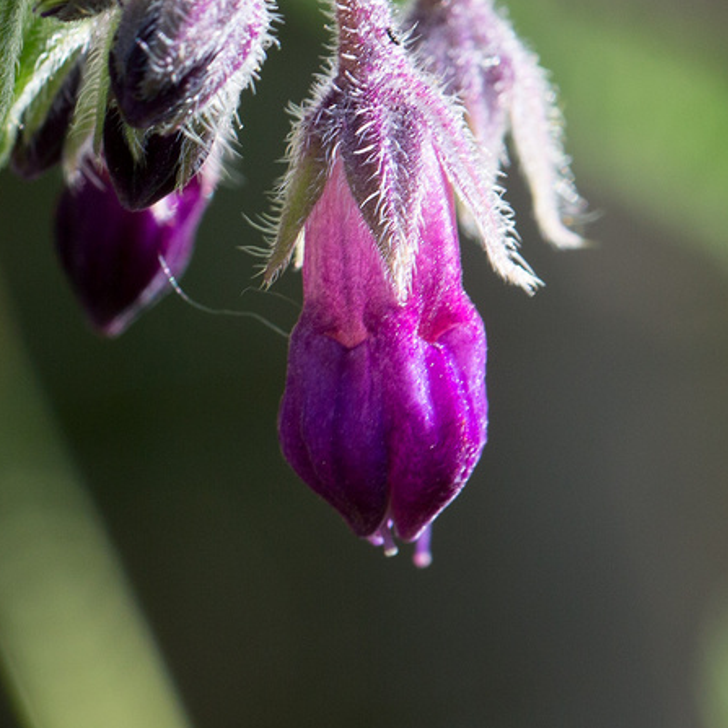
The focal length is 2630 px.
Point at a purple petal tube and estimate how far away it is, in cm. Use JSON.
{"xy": [386, 373], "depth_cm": 8.9}
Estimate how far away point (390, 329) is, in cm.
9.0
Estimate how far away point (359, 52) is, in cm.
9.2
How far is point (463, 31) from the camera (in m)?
0.097
